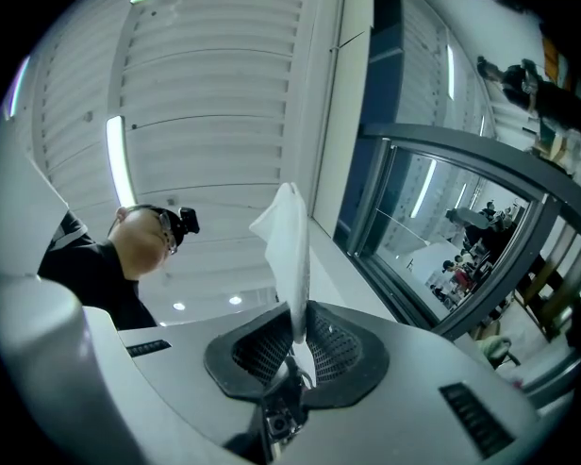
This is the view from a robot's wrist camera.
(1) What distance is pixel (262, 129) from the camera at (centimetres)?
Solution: around 135.7cm
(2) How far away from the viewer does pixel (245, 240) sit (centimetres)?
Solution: around 203.5cm
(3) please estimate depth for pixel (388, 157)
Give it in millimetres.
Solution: around 679mm
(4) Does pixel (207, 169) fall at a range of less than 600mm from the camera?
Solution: nope
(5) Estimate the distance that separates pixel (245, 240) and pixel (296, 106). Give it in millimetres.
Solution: around 1781mm
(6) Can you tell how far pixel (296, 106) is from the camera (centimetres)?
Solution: around 116.7cm
